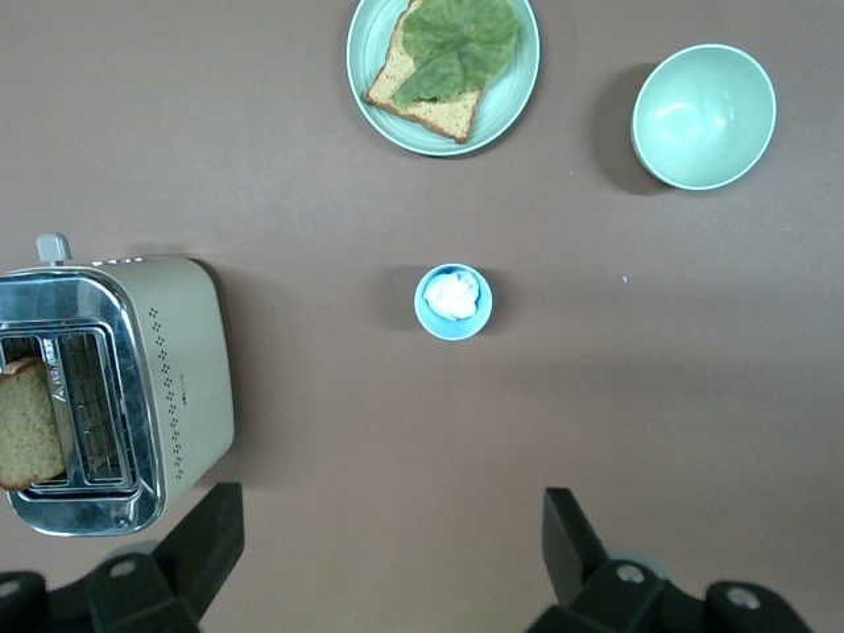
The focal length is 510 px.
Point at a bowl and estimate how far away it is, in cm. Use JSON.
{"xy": [704, 111], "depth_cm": 52.8}
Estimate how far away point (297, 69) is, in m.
0.56
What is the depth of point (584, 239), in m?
0.57
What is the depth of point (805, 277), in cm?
56.4
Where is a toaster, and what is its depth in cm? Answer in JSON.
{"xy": [127, 335], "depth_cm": 44.1}
